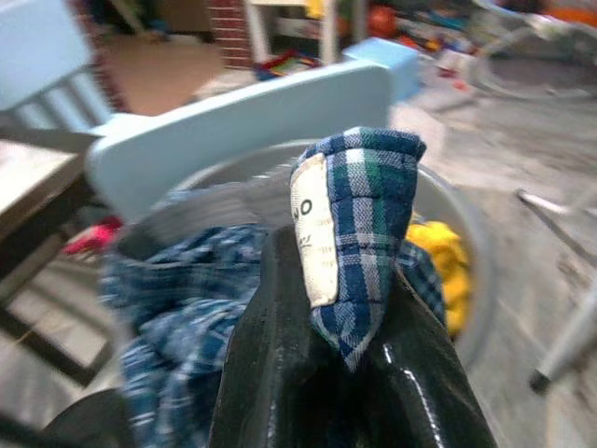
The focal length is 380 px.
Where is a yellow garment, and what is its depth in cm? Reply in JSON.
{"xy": [432, 235], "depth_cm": 33.8}
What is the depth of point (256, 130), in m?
0.453
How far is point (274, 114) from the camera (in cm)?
45.1
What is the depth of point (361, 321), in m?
0.059
